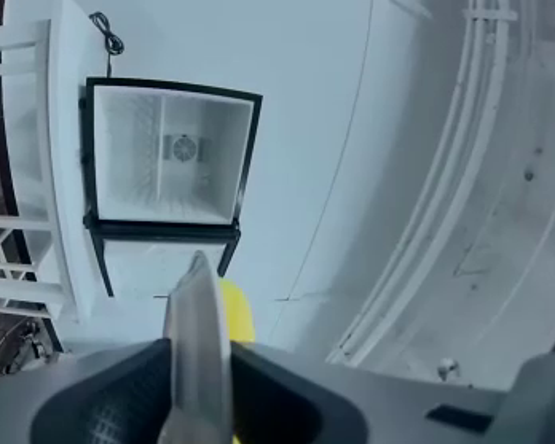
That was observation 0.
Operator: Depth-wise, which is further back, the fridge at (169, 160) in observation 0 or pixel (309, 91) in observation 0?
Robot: pixel (309, 91) in observation 0
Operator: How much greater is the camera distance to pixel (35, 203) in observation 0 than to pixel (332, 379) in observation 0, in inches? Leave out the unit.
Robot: 32.9
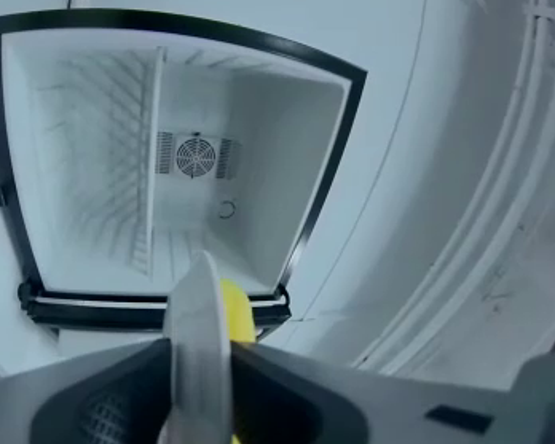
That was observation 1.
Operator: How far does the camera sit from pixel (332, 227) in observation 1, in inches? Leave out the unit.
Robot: 55.7
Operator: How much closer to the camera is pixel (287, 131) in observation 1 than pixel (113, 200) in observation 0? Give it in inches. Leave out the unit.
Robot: 9.9
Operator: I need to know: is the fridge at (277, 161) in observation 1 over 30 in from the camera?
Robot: nope
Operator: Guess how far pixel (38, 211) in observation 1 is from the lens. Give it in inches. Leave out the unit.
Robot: 9.2
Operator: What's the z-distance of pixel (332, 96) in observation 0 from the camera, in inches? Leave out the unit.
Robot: 55.2
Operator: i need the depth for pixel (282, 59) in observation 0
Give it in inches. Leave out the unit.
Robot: 46.8
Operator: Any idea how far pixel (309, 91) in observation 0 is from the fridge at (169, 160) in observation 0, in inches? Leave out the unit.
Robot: 38.0
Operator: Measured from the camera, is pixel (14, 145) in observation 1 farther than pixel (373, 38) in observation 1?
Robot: nope
